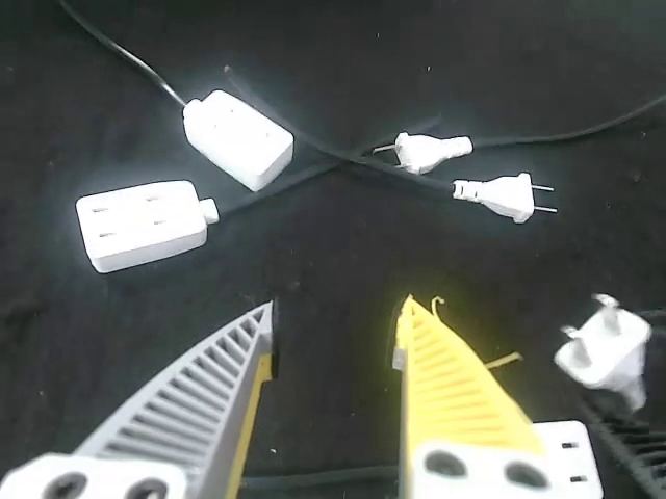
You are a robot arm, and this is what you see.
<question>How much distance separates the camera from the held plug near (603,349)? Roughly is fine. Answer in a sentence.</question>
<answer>The depth at the held plug near (603,349) is 14 cm.</answer>
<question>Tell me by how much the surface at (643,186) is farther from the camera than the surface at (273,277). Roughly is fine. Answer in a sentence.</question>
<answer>The surface at (643,186) is more remote from the camera than the surface at (273,277) by 4 cm.</answer>
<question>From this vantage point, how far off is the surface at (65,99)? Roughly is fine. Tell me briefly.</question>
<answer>The surface at (65,99) sits 24 cm from the camera.</answer>
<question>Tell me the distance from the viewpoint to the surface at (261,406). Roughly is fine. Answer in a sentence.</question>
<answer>The camera is separated from the surface at (261,406) by 19 cm.</answer>
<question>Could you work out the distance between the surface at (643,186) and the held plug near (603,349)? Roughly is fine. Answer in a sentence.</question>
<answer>Measured point to point, the surface at (643,186) and the held plug near (603,349) are 17 cm apart.</answer>
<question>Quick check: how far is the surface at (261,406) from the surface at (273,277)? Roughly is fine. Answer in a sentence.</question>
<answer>The straight-line distance between the surface at (261,406) and the surface at (273,277) is 6 cm.</answer>
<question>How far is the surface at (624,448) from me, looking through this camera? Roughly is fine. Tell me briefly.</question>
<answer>The depth at the surface at (624,448) is 13 cm.</answer>
